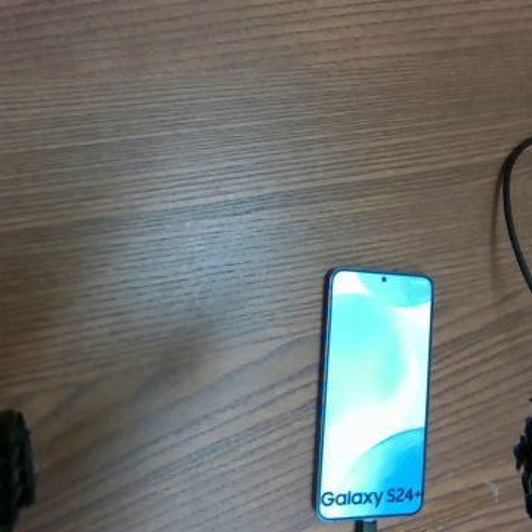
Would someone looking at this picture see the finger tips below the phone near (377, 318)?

Yes

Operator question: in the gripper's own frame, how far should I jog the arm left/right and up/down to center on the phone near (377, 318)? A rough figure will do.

3 inches right; 4 inches down

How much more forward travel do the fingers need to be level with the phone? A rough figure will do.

About 8 inches

